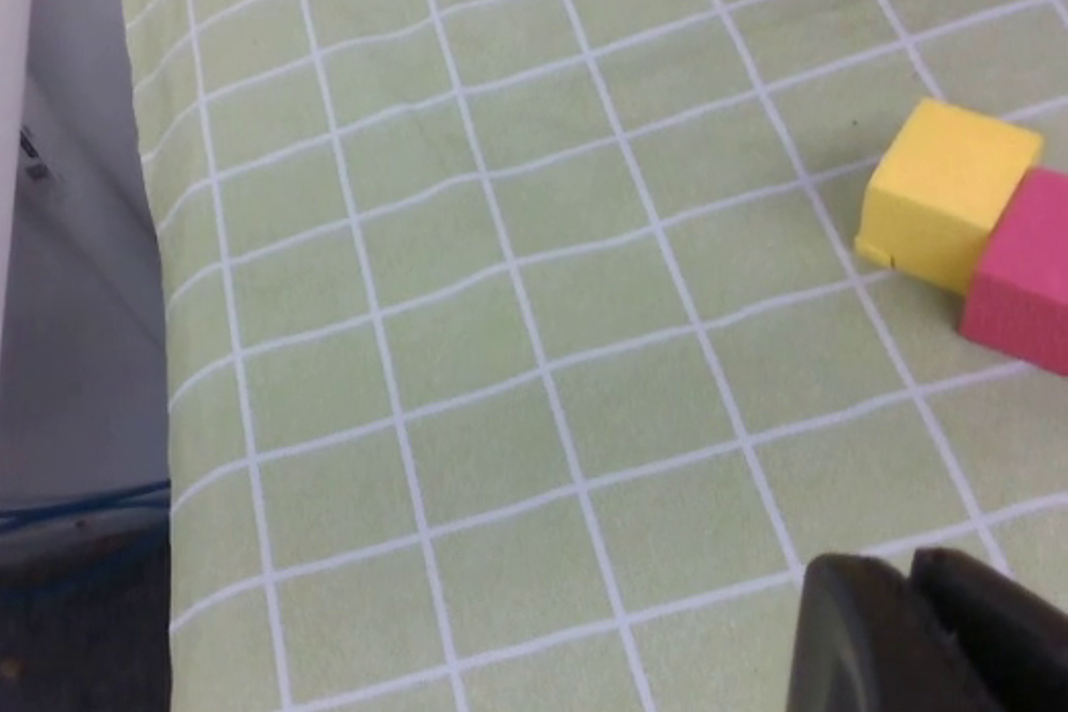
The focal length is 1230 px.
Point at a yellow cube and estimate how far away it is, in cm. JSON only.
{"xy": [942, 184], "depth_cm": 33.7}
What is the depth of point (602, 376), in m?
0.371
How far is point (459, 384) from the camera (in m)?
0.382
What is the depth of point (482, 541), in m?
0.354
